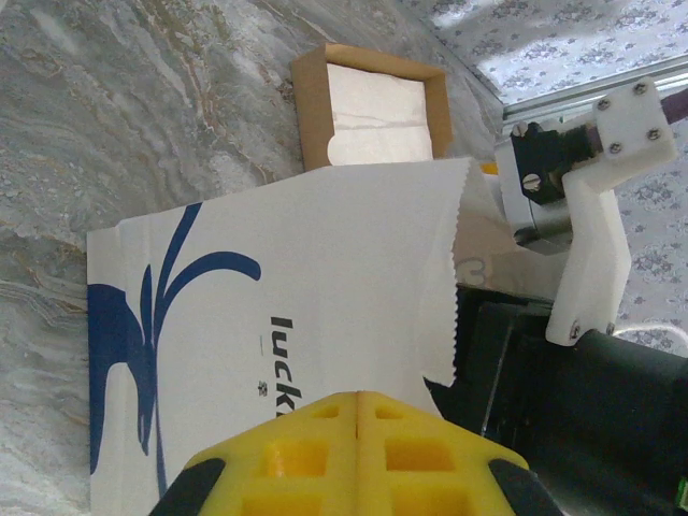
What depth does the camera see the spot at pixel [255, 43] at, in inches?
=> Approximately 16.1 inches
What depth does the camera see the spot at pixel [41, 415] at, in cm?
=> Approximately 28.3 centimeters
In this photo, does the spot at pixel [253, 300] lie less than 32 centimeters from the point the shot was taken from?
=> Yes
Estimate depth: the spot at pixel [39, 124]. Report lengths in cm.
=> Approximately 28.6 centimeters
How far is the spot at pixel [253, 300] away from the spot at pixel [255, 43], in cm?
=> Approximately 33.8 centimeters
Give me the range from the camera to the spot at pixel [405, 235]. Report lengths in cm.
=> Approximately 12.6 centimeters
